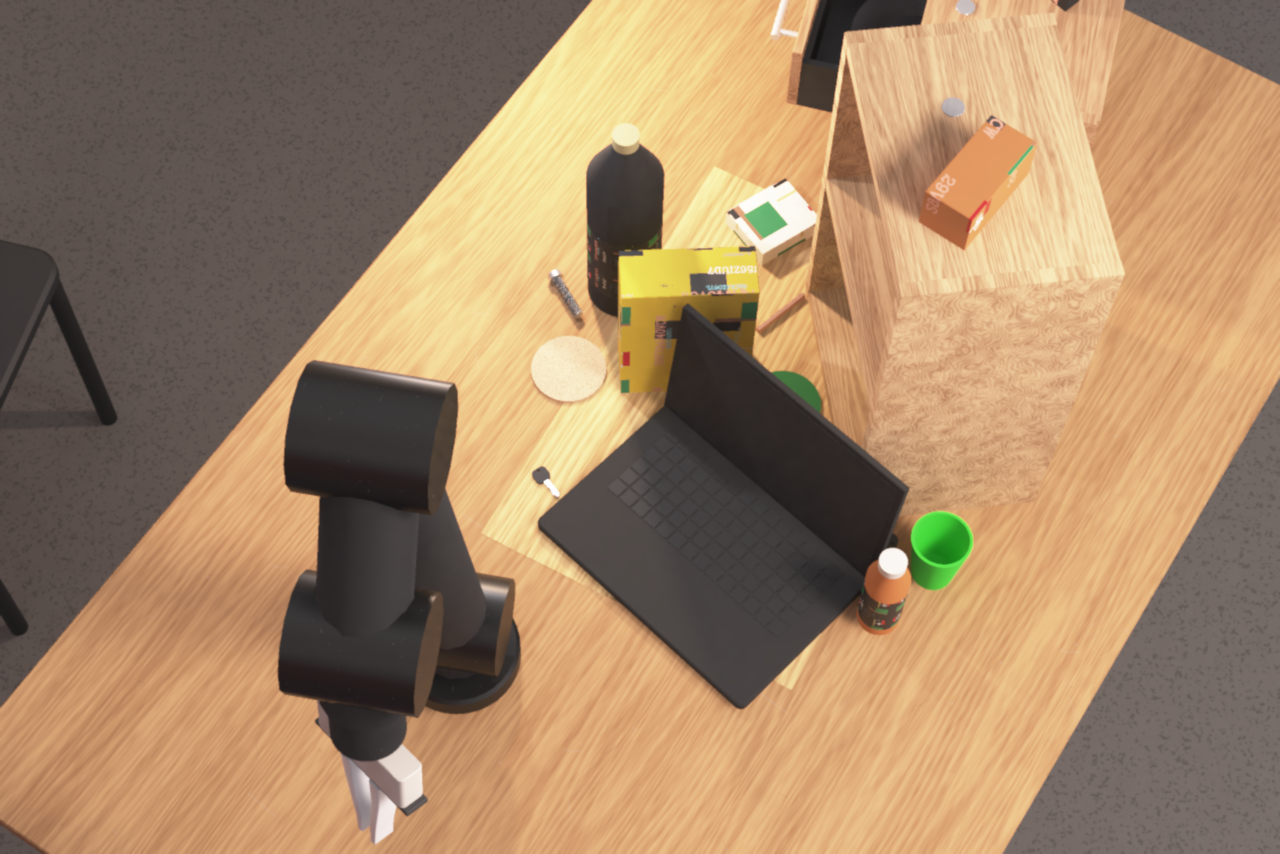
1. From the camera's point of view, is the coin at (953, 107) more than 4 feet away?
Yes.
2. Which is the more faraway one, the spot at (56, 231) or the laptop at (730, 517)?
spot at (56, 231)
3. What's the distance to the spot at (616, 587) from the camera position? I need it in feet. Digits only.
7.9
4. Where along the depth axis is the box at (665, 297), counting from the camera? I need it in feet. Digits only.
7.7
